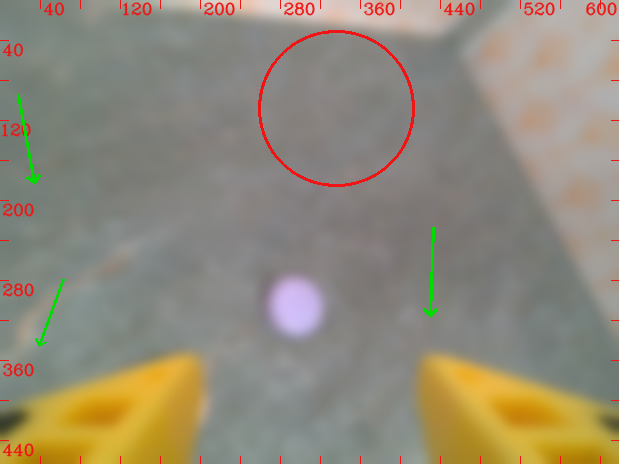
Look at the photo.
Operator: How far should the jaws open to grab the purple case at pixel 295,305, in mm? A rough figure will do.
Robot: Roughly 49 mm
